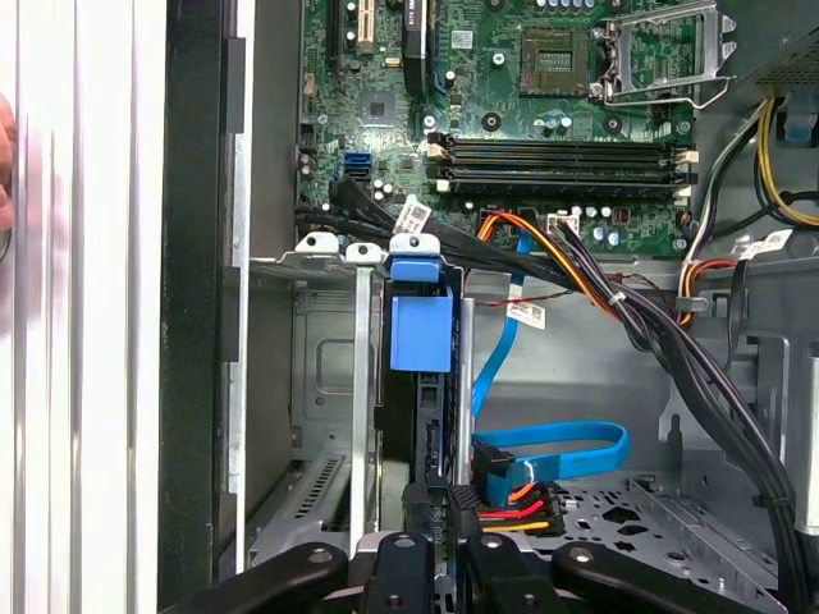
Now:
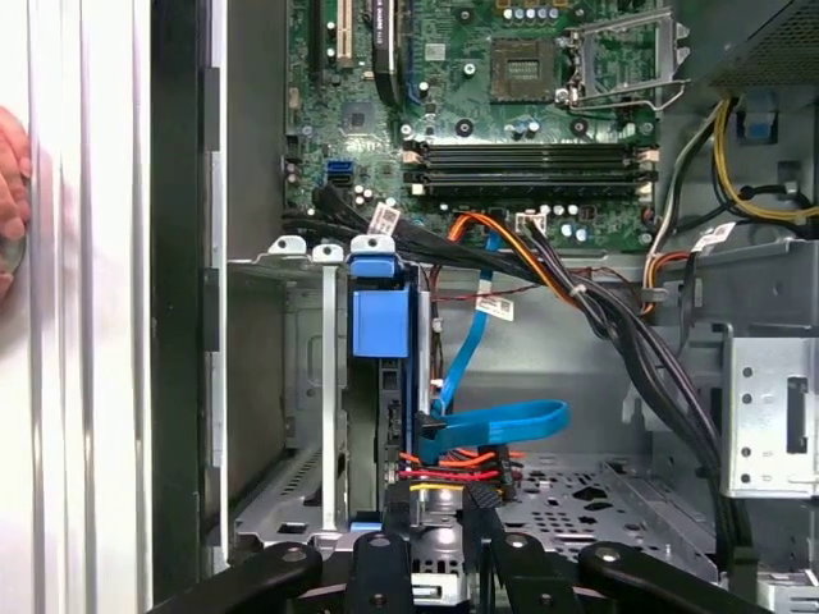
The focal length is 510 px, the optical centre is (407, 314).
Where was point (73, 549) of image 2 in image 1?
[57, 565]
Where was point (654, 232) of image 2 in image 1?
[690, 237]
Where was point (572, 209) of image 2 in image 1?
[605, 211]
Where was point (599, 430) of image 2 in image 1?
hidden
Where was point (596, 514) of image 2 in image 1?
[633, 540]
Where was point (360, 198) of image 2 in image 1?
[379, 194]
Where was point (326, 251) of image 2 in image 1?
[362, 250]
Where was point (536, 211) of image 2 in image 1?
[568, 212]
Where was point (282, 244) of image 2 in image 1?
[311, 242]
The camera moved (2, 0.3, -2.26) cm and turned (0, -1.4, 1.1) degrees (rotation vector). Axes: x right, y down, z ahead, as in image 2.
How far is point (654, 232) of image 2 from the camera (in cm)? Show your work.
Match in image 1: (690, 237)
Lens distortion: small
Corrected for the turn = (690, 237) rotated by (0, 1.4, -1.1) degrees = (705, 230)
Parallax in x = 705 - 654 = 51 px
Pixels from centre = 705 - 407 = 298 px
Depth = (focal length * move right - pixels from centre * move ahead) / parallax = (510 * 2 - 298 * (-2.26)) / 51 = (1020 - (-673.48)) / 51 = 1693.48 / 51 = 33.2 cm
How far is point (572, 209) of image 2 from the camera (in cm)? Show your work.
Match in image 1: (605, 211)
Lens distortion: small
Corrected for the turn = (605, 211) rotated by (0, 1.4, -1.1) degrees = (617, 206)
Parallax in x = 617 - 572 = 45 px
Pixels from centre = 617 - 407 = 210 px
Depth = (focal length * move right - pixels from centre * move ahead) / parallax = (510 * 2 - 210 * (-2.26)) / 45 = (1020 - (-474.6)) / 45 = 1494.6 / 45 = 33.2 cm
